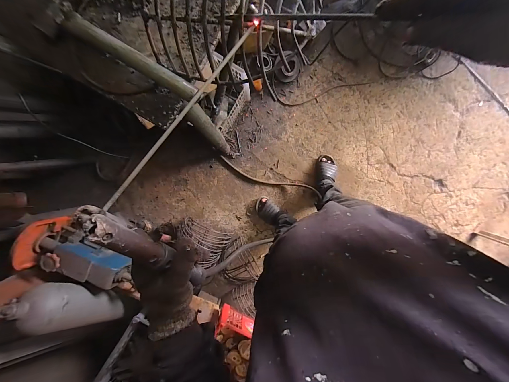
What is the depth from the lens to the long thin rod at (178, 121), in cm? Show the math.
Edge pixels: (253, 26), (105, 211)
True size across the line of sight: about 24.5 cm
Size in pixels = sqrt((253 - 105)^2 + (211 - 26)^2) = 237 px
Focal length: about 230 px
Depth = focal length * true size / size in pixels = 230 * 24.5 / 237 = 23.8 cm
